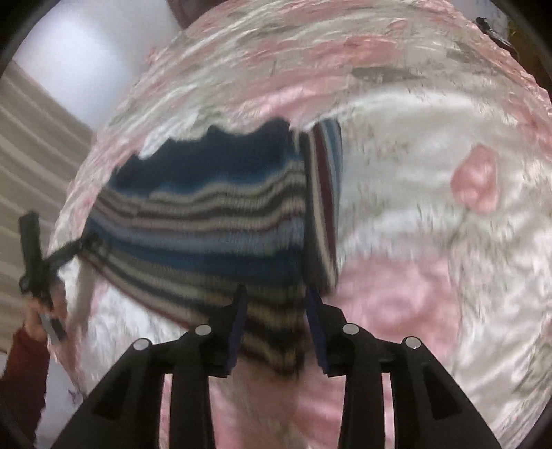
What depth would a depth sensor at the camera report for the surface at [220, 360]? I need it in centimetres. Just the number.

6.8

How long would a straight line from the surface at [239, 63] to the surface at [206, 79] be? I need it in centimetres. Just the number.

9.7

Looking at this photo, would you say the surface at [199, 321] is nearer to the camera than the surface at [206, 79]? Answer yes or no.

yes

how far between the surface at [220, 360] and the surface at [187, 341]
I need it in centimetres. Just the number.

1.5

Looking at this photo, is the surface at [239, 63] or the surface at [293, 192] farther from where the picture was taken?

surface at [239, 63]

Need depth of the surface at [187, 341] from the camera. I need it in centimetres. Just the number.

6.9

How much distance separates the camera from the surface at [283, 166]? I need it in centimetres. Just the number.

21.8

